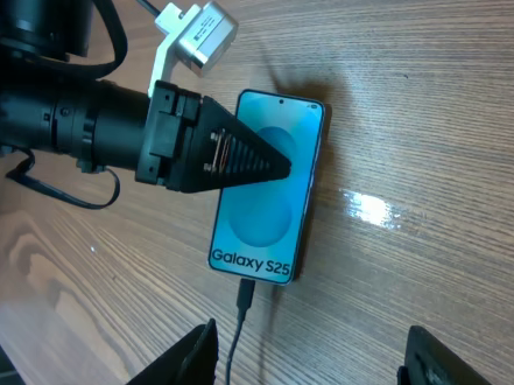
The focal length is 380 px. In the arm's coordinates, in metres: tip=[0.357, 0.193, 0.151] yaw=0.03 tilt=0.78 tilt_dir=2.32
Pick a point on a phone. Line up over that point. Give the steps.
Phone: at (261, 210)
Going straight down, the gripper lands at: (458, 291)
Error right in the picture: about -0.139 m
Error up in the picture: about 0.055 m
Picture right, in the arm's axes = (cos(yaw), sin(yaw)) = (cos(0.03), sin(0.03)) = (1.000, 0.030)
Picture up, in the arm's axes = (-sin(yaw), cos(yaw)) = (-0.030, 1.000)
Move = error right * picture right + error up * picture up = -0.139 * (1.000, 0.030) + 0.055 * (-0.030, 1.000) = (-0.141, 0.051) m
New position = tip + move = (0.357, 0.193) + (-0.141, 0.051) = (0.216, 0.244) m
Distance to move = sqrt((-0.141)^2 + 0.051^2) = 0.150 m
Lined up before the move (within 0.02 m)? 0.150 >= 0.02, so no
